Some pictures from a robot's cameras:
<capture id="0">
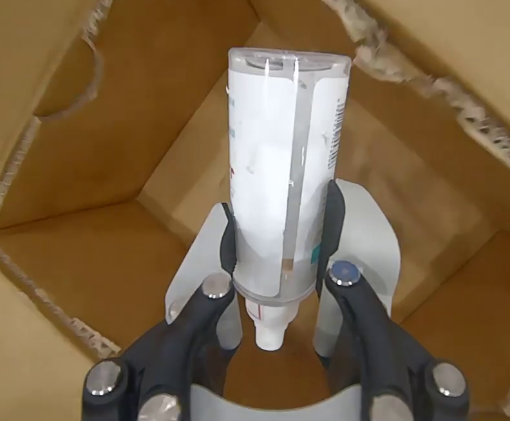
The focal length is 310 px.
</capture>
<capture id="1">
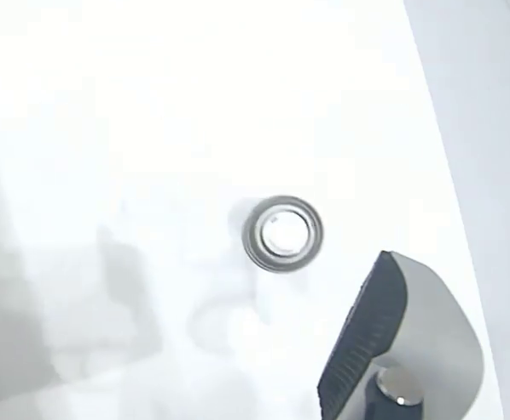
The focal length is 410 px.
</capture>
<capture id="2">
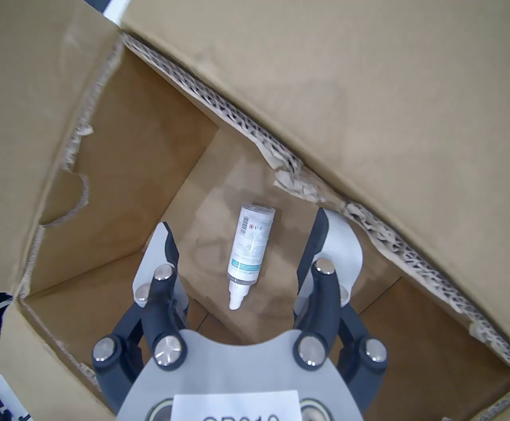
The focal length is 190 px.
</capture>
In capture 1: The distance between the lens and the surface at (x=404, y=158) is 32.1 centimeters.
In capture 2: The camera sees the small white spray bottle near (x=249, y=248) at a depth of 22.2 centimeters.
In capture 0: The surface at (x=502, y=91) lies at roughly 11.2 centimeters from the camera.
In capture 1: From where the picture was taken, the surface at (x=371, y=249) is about 31.8 centimeters away.
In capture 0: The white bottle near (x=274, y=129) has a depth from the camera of 8.7 centimeters.
